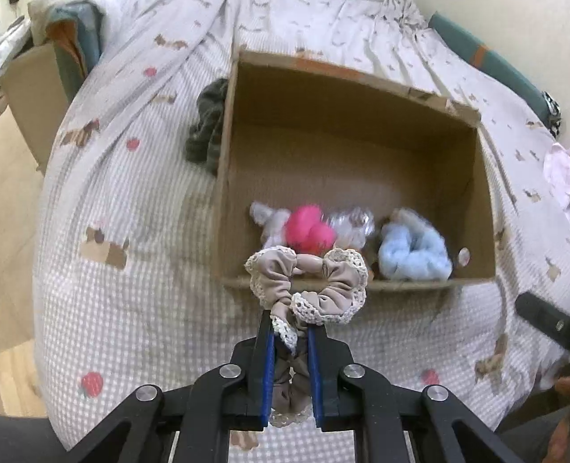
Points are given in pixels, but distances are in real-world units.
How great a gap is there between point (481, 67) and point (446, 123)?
1.168 m

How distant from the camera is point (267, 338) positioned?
0.093 metres

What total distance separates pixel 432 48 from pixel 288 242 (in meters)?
1.309

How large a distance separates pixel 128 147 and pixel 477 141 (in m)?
0.444

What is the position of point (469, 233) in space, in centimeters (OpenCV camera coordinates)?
(21.9, -0.1, 27.4)

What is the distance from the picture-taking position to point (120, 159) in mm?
303

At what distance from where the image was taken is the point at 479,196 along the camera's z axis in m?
0.258

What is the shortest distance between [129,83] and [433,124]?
1.510 ft

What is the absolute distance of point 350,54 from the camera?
62.5 centimetres

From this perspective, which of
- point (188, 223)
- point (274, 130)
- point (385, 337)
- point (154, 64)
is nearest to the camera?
point (385, 337)

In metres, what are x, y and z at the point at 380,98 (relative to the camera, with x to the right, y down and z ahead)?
(0.095, -0.134, 0.240)

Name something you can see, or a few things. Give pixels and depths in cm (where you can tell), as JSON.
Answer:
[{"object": "dark crumpled cloth", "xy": [206, 124], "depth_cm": 30.6}, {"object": "cardboard box", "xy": [338, 107], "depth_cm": 26.3}, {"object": "checked bedspread", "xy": [138, 299], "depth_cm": 22.2}, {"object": "beige lace-edged scrunchie", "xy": [321, 281]}]

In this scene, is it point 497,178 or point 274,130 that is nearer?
point 274,130

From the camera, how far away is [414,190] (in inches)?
13.20

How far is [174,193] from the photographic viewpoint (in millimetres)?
297

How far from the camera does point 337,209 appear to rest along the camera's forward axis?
0.304 m

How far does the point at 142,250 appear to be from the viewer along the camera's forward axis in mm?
250

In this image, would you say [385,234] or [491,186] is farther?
[491,186]
